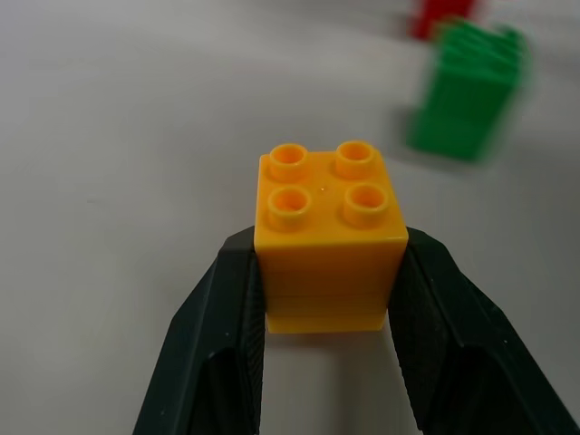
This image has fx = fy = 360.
Give me the depth of the surface at (453, 70). [meters] Answer: ~0.117 m
How far apart are the surface at (439, 246) and the surface at (453, 70) in real space, point to point (meters)? Answer: ~0.074 m
How far back from the lens is the surface at (493, 102) (meters)? Answer: ~0.121 m
I want the one farther from the camera, the surface at (485, 140) or the surface at (439, 246). Answer: the surface at (485, 140)
How far is the surface at (331, 353) from me, looking through this camera (meters)? Answer: ~0.083 m
Range to the surface at (372, 275) (meters)? Answer: ~0.080 m
